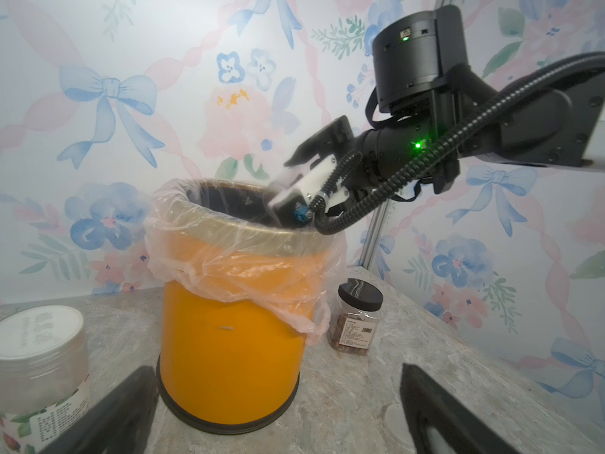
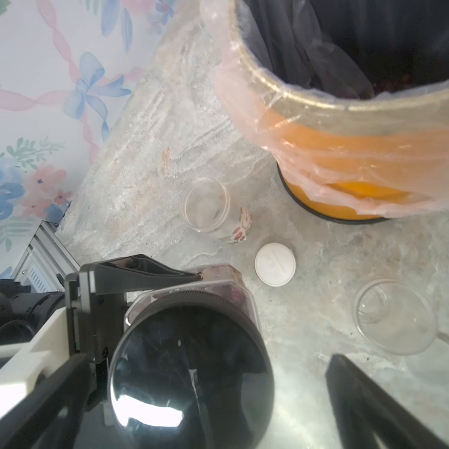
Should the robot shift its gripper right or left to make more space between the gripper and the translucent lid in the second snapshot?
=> left
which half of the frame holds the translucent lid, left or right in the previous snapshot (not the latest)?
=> left
